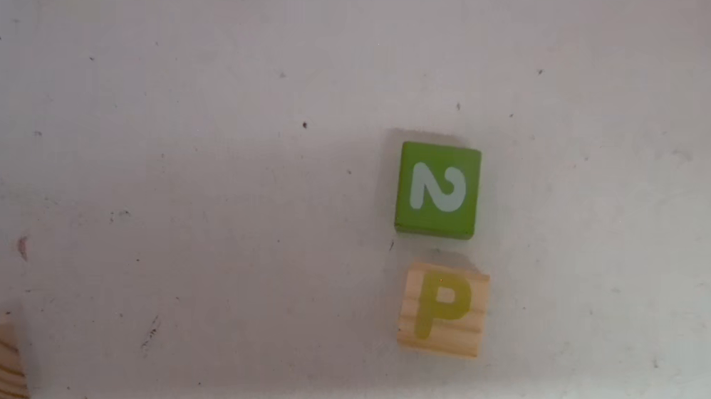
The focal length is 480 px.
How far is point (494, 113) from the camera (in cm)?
19.2
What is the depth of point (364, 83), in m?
0.191
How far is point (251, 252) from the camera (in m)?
0.185
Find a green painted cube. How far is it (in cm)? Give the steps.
Position in the image: (441, 171)
Edges: (433, 234), (442, 145)
Size in the image = √((442 - 433)² + (234 - 145)²) = 89 px
Physical size ≈ 3.1 cm
Distance from the camera = focal length × physical size / size in the image = 480 × 3.1 / 89 = 16.7 cm
